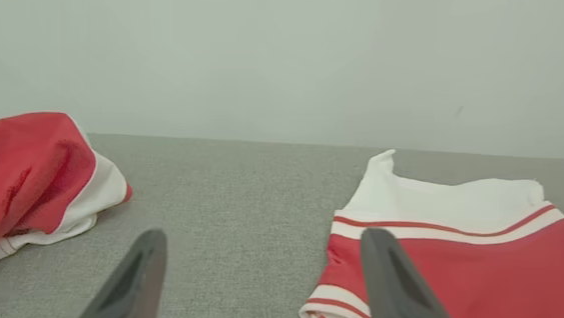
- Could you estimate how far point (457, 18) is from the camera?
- 24.3 in
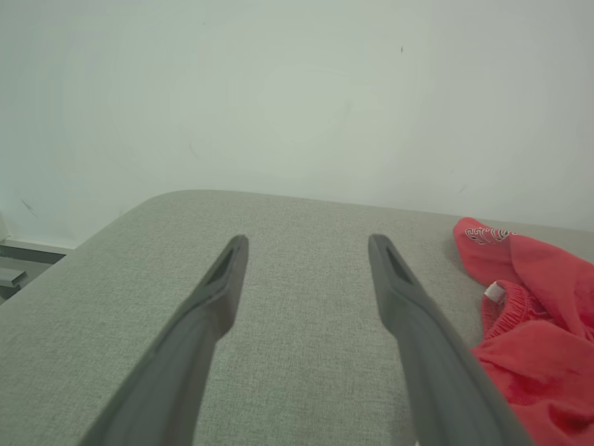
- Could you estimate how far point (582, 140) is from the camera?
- 22.2 in
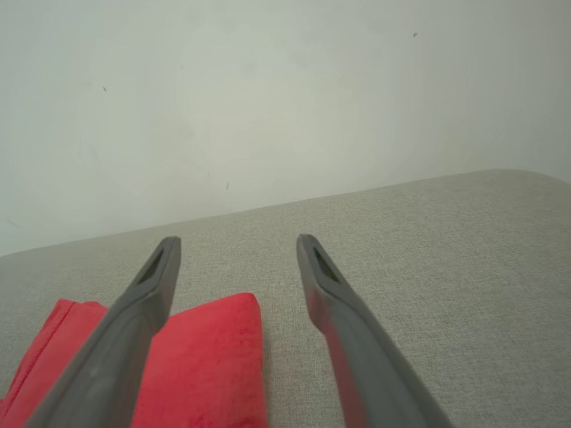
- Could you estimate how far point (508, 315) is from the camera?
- 8.7 in
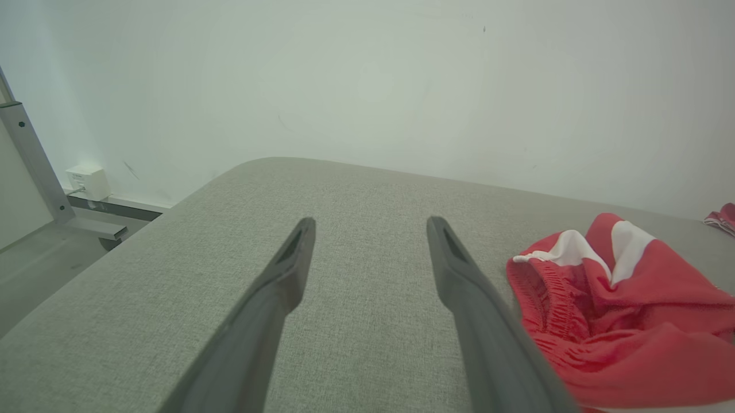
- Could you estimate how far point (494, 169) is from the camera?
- 24.7 in
